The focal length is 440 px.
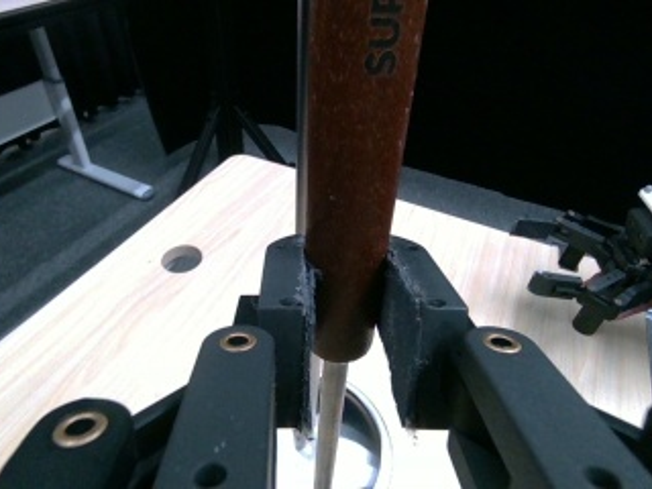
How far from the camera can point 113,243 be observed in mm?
1560

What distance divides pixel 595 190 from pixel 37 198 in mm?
2060

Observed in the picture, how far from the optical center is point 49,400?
1.302 feet

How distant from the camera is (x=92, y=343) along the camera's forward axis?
0.447 m

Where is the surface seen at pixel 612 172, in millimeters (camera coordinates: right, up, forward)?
(875, 222, 1391)

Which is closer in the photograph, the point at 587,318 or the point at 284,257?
the point at 284,257

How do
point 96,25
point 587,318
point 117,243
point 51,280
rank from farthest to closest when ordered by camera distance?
point 96,25 → point 117,243 → point 51,280 → point 587,318

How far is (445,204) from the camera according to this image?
1685 mm

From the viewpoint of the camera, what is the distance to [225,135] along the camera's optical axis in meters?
1.464

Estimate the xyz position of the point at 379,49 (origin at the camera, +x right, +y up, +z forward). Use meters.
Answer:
(0.008, 0.030, 0.069)

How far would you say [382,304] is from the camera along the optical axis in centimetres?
10.3

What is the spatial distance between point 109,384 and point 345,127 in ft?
1.402

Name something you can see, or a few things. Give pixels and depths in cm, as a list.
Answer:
- brown wooden handle (359, 153): 7.9 cm

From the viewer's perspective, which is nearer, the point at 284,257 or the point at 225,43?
the point at 284,257

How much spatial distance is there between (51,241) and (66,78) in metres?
0.971

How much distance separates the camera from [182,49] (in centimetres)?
146.5

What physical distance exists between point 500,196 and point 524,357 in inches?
71.21

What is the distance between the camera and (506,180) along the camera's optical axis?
5.091 feet
